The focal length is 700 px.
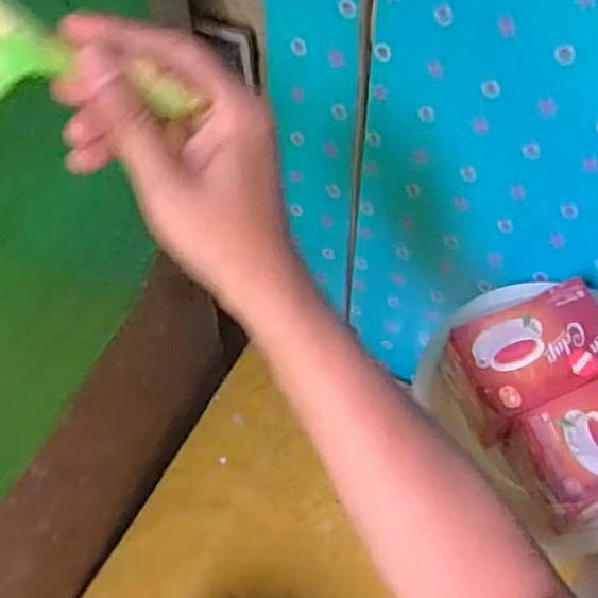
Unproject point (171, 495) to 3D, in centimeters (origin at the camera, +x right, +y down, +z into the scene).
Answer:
(-15.1, 23.3, 79.5)

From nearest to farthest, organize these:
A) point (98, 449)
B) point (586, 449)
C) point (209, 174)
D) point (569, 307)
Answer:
point (209, 174), point (586, 449), point (569, 307), point (98, 449)

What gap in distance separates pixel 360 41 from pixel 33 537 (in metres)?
0.508

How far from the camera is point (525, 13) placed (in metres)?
0.540

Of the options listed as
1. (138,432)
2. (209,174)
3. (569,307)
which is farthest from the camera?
(138,432)

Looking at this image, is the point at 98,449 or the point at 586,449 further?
the point at 98,449

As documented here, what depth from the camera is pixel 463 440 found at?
1.903 ft

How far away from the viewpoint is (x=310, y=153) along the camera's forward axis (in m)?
0.716

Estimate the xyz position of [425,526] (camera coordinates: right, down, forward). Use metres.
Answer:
(0.069, 0.126, 0.367)

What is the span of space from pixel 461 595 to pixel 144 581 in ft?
1.595

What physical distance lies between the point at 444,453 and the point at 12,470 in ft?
1.200

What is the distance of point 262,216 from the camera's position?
337 millimetres

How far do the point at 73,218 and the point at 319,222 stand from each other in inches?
11.89

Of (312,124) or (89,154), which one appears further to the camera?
(312,124)

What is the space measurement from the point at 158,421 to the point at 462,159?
422mm

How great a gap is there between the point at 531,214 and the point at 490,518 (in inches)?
13.94

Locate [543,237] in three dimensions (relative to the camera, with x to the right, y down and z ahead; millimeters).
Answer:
(221, -50, 652)

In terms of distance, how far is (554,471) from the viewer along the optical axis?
19.48 inches

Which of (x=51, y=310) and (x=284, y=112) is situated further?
(x=284, y=112)

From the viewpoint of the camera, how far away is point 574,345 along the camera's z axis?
539mm

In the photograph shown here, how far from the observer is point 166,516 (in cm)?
78.0

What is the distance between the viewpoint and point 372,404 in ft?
1.175

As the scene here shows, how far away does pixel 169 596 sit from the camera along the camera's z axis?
735 mm
